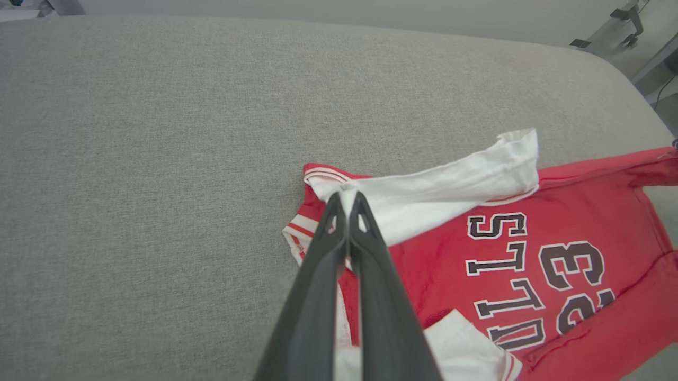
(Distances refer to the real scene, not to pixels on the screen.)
From the spot at (202, 223) to the spot at (96, 139) it is 11.4 centimeters.
In this image, the depth of the spot at (119, 97) is roughly 21.9 centimeters.
Between the spot at (480, 238) and the spot at (202, 223), the one lying at greater depth is the spot at (480, 238).
For the spot at (236, 126) versus the spot at (598, 222), closer to the camera is the spot at (236, 126).
The actual distance between the spot at (236, 126) and the spot at (119, 97) is close to 10.5 centimeters.
In camera coordinates, the spot at (96, 139) has a depth of 19.8 centimeters.
The distance from the spot at (480, 238) to the spot at (598, 222) is 16.1 centimeters.
